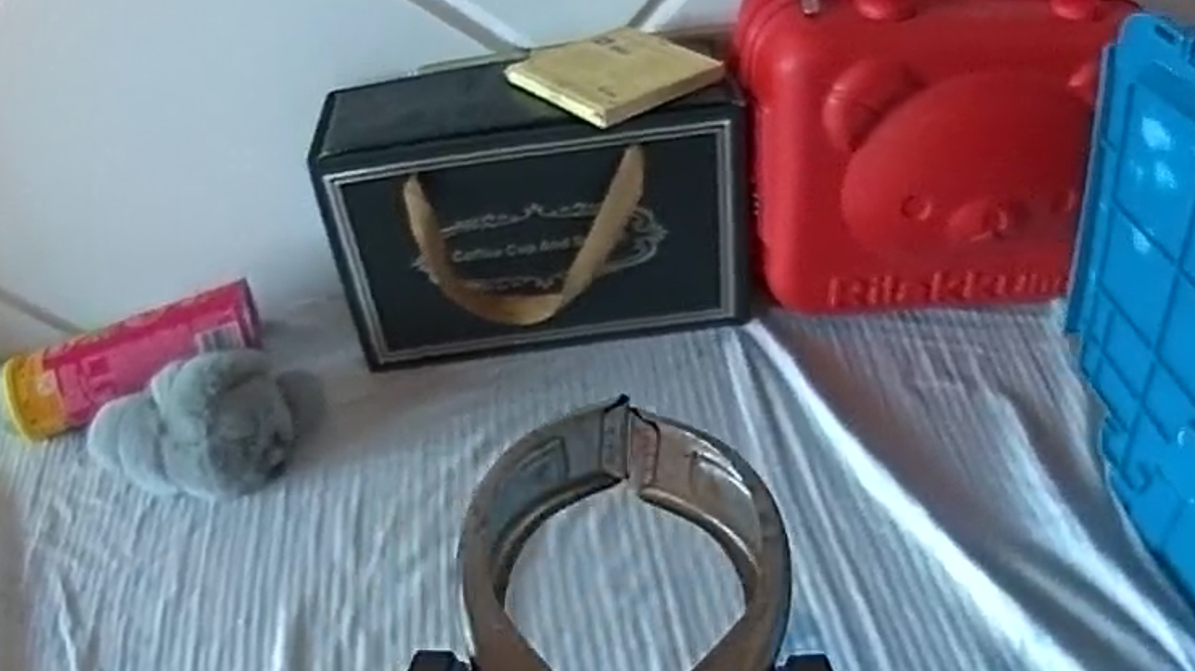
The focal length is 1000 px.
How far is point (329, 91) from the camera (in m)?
0.688
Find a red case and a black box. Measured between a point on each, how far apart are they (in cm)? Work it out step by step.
Red case: pixel (916, 102), depth ≈ 57.0 cm
Black box: pixel (450, 160), depth ≈ 60.1 cm
Gap across the image ≈ 28.9 cm
Depth gap = 60.1 − 57.0 = 3.1 cm
Total distance = √(gap across the image² + depth gap²) = √(28.9² + 3.1²) = 29.1 cm
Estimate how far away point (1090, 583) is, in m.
0.528
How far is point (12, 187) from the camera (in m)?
0.687
